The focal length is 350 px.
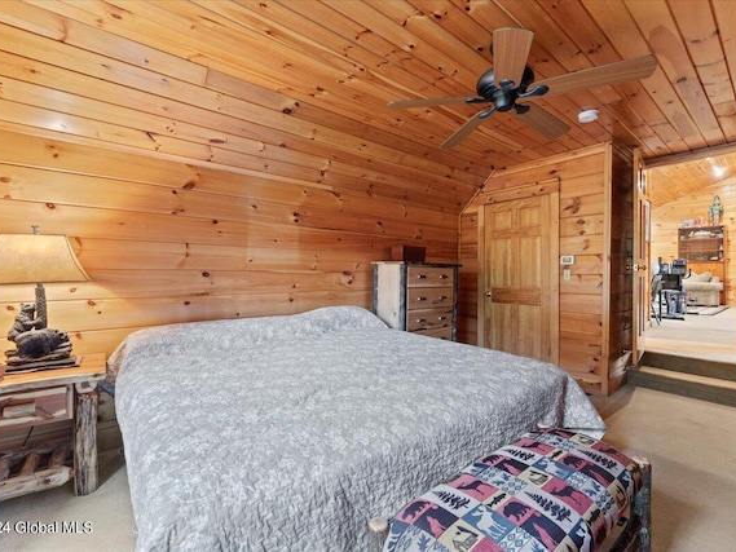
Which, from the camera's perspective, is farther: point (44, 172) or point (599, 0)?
point (44, 172)

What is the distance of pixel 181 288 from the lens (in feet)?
8.19

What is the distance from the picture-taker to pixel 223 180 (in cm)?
260

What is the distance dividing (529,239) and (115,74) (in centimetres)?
360

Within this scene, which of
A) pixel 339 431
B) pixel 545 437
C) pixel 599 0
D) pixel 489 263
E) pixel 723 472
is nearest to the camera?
pixel 339 431

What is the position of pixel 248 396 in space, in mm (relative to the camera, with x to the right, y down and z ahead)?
(-447, 455, 1341)

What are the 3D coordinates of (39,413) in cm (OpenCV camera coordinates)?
(-153, 64, 168)

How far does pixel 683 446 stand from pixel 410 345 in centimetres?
197

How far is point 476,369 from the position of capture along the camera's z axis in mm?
1667

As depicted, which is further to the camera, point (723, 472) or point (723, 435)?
point (723, 435)

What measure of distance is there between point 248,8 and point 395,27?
667 mm

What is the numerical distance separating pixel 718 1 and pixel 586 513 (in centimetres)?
219

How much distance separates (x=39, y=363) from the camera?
1.77 m

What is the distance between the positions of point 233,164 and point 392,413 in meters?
2.16

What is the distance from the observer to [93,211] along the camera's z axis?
217 centimetres

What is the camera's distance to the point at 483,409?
4.23ft

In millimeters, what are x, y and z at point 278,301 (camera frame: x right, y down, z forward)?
(-734, 214, 2932)

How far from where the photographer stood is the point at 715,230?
297 inches

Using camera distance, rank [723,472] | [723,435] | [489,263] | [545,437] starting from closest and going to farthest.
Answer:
[545,437]
[723,472]
[723,435]
[489,263]

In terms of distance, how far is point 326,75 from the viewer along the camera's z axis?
6.69 ft

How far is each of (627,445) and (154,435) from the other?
279 centimetres

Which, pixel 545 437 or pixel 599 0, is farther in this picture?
pixel 599 0

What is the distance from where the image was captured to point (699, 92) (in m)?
2.29
